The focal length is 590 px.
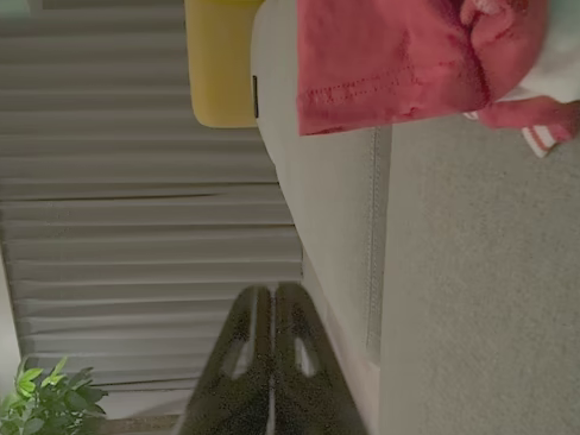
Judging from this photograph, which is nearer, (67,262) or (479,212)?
(479,212)

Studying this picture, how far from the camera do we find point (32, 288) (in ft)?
13.424

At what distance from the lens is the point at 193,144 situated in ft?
12.860

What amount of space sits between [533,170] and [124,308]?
423.5cm

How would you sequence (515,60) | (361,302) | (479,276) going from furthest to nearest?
(361,302) → (479,276) → (515,60)

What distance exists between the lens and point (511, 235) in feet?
0.745

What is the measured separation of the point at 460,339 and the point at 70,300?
424.2 centimetres

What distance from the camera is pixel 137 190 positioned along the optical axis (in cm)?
396.7

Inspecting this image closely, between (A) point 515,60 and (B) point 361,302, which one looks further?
(B) point 361,302

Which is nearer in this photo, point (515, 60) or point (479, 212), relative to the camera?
point (515, 60)

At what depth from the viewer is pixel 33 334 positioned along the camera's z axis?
419.1 cm

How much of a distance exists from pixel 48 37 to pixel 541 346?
3979 millimetres

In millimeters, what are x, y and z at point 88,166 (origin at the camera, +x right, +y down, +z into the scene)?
(-1346, -335, 3895)

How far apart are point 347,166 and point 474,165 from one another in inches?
17.96

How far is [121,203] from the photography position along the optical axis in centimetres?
398.2

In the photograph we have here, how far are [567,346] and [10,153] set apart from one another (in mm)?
4152

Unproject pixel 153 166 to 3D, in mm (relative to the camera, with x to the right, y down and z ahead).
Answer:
(-915, -336, 3935)

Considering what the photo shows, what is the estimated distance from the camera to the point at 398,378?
385 millimetres

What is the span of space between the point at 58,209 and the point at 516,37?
413.1 centimetres

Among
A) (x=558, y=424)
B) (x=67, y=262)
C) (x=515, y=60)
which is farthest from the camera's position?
(x=67, y=262)

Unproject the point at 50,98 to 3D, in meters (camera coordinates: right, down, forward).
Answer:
(-1.540, -0.766, 3.762)

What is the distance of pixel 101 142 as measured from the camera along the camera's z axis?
3.860 metres

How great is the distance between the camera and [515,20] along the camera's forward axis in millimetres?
158
